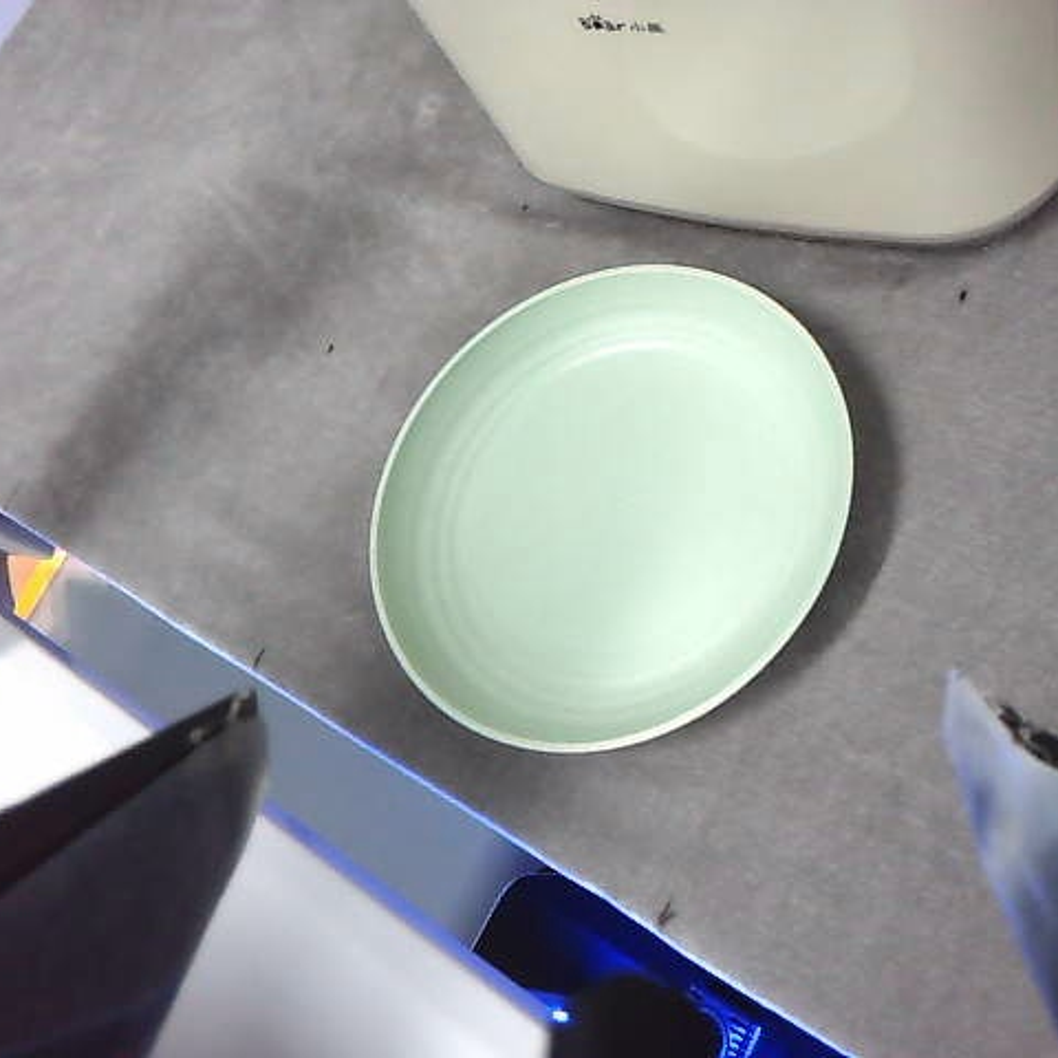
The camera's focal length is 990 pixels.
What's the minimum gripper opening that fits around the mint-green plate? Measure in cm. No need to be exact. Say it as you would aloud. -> Twenty centimetres
